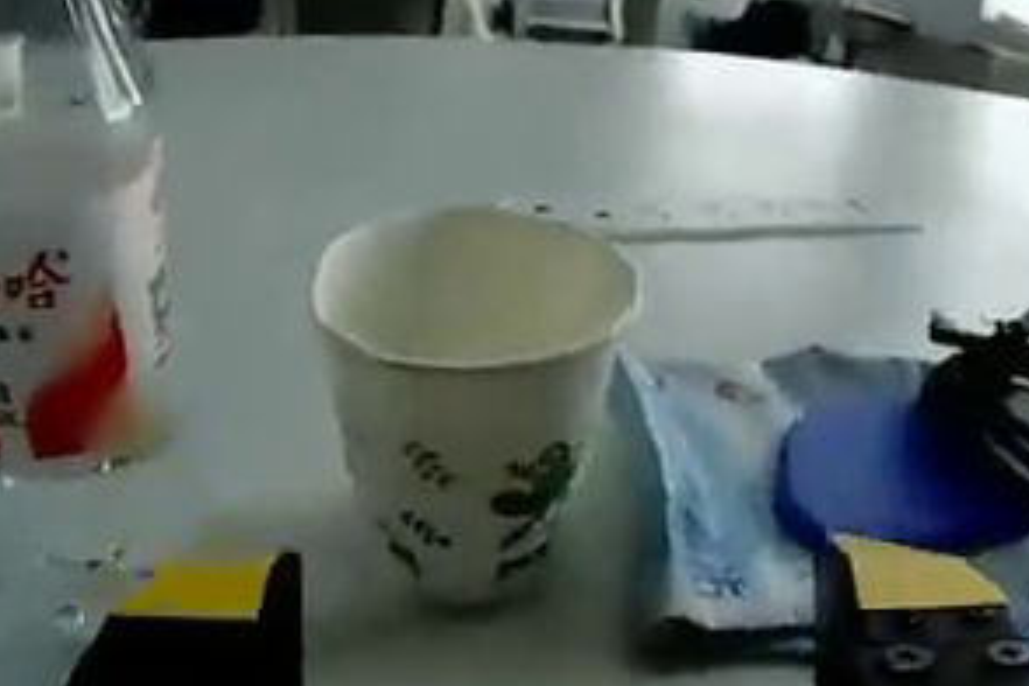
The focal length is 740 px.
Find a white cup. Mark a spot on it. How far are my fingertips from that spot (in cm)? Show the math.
Where the fingertips would meet: at (521, 524), depth ≈ 12.4 cm
White cup: at (470, 400), depth ≈ 12.7 cm
Forward = object depth − fingertip depth = 12.7 − 12.4 = 0.3 cm
Right of the fingertips ≈ -0.9 cm
Down from the fingertips ≈ -2.2 cm
Total distance = √(forward² + right² + down²) = √(0.3² + (-0.9)² + (-2.2)²) = 2.4 cm
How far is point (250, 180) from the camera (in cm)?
40.3
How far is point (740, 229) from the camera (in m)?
0.414
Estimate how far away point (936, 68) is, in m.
2.211
